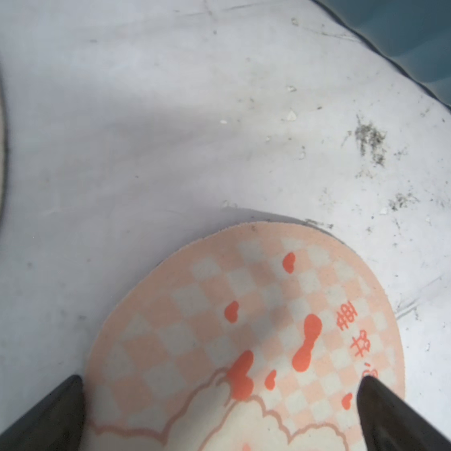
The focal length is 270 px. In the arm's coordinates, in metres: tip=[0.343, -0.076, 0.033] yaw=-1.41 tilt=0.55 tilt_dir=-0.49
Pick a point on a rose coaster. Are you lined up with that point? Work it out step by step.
Rose coaster: pixel (235, 351)
Going straight down, the gripper lands at: (223, 385)
Gap right in the image ~ 0.006 m
Gap up in the image ~ 0.011 m
Image right, in the arm's axes = (cos(yaw), sin(yaw)) = (cos(-1.41), sin(-1.41)) = (0.160, -0.987)
Image up, in the arm's axes = (-sin(yaw), cos(yaw)) = (0.987, 0.160)
Move = gap right * image right + gap up * image up = 0.006 * (0.160, -0.987) + 0.011 * (0.987, 0.160) = (0.012, -0.004) m
Goal = tip + move = (0.343, -0.076) + (0.012, -0.004) = (0.355, -0.080) m
Distance to move = sqrt(0.012**2 + (-0.004)**2) = 0.013 m
Lined up (within 0.02 m)? 0.013 < 0.02, so yes
